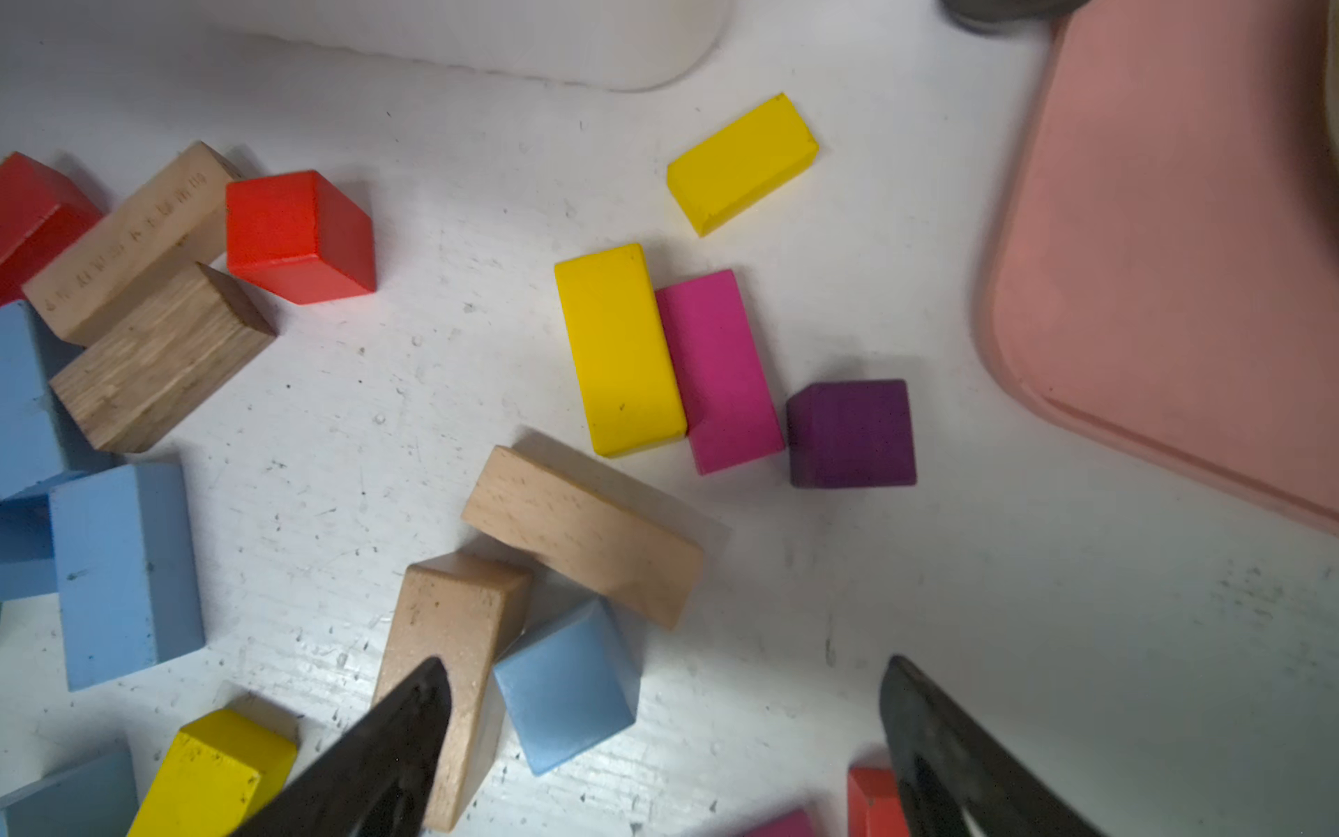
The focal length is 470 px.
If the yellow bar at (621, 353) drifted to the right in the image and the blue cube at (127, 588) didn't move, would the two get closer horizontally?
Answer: No
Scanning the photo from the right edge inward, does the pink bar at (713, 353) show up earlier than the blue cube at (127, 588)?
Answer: Yes
